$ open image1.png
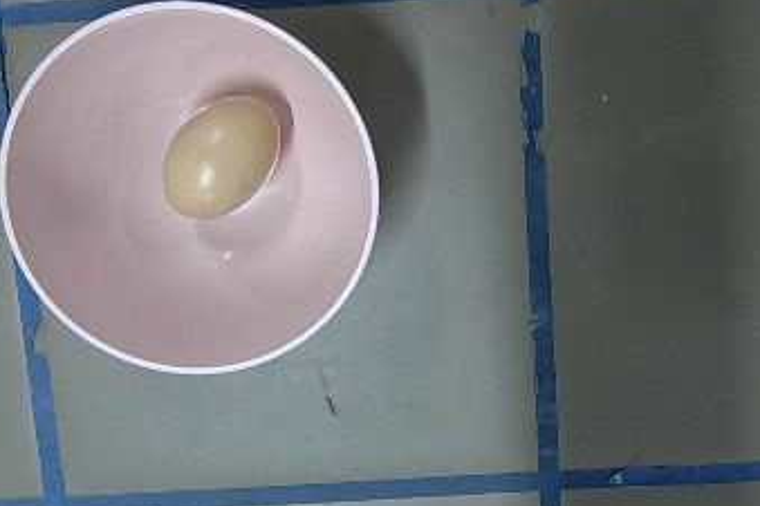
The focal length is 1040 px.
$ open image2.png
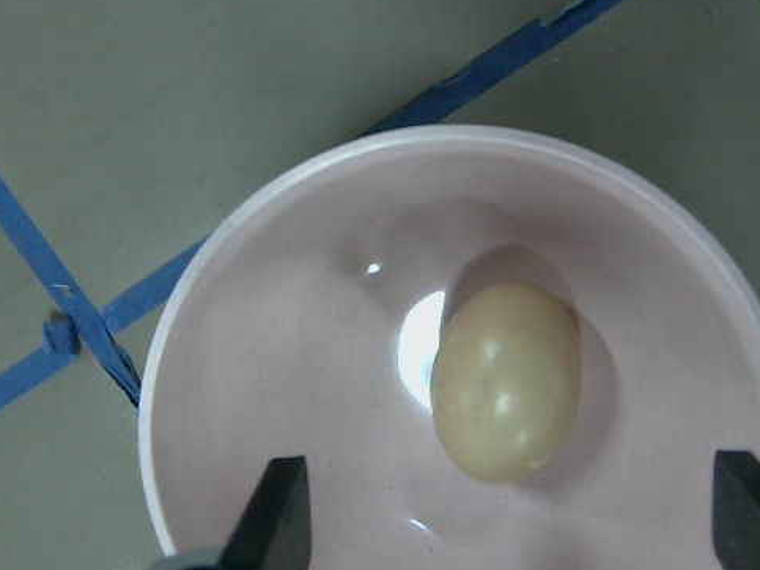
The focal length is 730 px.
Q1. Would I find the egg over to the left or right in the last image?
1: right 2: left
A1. 1

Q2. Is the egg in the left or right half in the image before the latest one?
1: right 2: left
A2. 2

